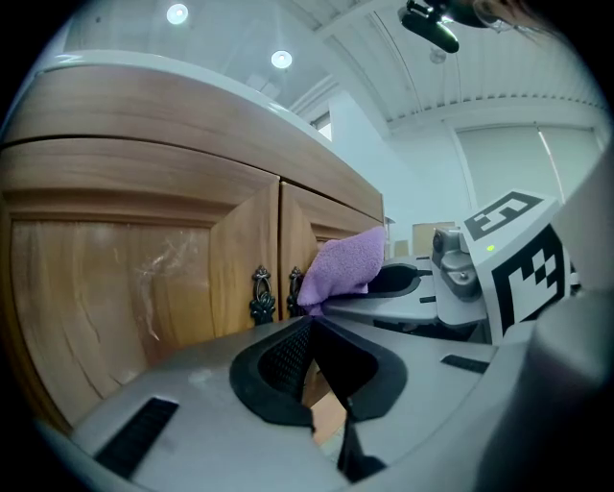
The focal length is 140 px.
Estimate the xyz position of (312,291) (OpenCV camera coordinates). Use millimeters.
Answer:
(2, 40, 123)

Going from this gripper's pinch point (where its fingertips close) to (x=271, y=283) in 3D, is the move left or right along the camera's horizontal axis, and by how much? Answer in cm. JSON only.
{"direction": "left", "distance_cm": 3.9}

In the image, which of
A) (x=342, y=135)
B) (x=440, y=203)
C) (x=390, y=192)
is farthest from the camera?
(x=342, y=135)

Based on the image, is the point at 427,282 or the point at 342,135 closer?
the point at 427,282

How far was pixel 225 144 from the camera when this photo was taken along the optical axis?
88mm

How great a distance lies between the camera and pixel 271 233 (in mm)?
116

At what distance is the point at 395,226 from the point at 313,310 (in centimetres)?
234.1

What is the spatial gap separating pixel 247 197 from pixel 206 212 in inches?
1.24

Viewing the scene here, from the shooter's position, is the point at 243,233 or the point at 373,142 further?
the point at 373,142

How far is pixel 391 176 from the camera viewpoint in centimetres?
203.8

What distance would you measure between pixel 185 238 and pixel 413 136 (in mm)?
2927

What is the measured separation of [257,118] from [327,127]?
14.955 ft

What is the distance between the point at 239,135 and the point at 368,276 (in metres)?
0.159

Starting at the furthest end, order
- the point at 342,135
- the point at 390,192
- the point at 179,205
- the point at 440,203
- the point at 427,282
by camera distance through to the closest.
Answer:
the point at 342,135 > the point at 390,192 > the point at 440,203 > the point at 427,282 > the point at 179,205

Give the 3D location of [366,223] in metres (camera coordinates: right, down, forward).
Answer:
(0.100, -0.039, 0.247)

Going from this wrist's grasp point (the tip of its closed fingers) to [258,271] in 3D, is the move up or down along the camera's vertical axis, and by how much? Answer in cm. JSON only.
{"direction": "up", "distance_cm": 3.4}

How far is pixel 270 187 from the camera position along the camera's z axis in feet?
0.378

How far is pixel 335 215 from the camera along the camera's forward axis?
0.179 meters

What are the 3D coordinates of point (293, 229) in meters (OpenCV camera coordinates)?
(-0.016, -0.015, 0.133)

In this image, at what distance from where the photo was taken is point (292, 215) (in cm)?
13.1

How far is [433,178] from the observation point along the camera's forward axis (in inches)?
62.79

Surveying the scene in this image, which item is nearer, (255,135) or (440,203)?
(255,135)

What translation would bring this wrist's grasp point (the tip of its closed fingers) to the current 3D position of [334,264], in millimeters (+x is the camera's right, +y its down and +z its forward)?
(12, -37, 10)

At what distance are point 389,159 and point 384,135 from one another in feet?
1.629

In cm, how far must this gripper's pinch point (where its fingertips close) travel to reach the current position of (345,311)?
2.1

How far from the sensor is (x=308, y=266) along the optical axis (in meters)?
0.144

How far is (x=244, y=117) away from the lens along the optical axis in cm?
9.5
